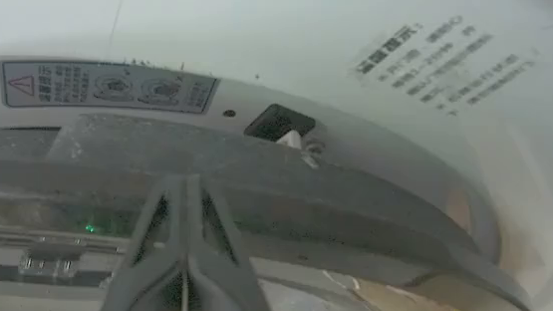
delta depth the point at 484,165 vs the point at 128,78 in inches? 1.4 inches
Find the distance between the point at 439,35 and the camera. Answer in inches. 5.7 inches
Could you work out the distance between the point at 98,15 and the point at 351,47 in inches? 2.8 inches
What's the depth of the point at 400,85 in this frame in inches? 6.3 inches
